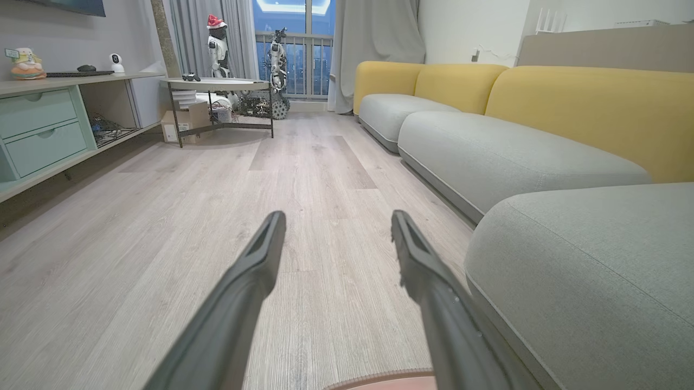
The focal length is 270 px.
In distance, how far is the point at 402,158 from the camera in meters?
1.752

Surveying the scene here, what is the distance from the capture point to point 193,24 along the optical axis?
2.775 m

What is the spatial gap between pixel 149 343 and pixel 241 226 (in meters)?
0.498

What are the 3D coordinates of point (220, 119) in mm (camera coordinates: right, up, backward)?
(-1167, 628, -2483)

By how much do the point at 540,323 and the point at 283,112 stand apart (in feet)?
9.679

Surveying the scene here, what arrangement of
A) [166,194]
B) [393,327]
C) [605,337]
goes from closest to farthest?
[605,337] → [393,327] → [166,194]

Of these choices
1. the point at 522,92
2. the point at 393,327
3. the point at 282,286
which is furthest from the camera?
the point at 522,92

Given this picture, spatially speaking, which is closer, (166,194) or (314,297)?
(314,297)

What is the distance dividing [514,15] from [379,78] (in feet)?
4.019

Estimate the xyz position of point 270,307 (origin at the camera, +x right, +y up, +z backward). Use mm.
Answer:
(-197, -322, -700)

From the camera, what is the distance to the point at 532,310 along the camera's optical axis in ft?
1.604

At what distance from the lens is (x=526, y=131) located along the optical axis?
1.196 meters

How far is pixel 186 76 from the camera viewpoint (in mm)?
1986

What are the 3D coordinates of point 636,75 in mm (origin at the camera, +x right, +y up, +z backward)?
(1180, 448, -996)

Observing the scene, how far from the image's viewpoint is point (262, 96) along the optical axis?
301.0 centimetres

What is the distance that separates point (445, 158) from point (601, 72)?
78.7cm

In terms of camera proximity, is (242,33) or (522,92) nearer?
(522,92)

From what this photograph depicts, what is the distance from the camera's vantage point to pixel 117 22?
6.216 ft

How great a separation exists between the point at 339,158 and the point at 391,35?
2149mm

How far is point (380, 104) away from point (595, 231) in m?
1.889

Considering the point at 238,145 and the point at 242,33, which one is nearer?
the point at 238,145

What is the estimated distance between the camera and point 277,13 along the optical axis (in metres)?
3.229

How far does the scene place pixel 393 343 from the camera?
24.59 inches
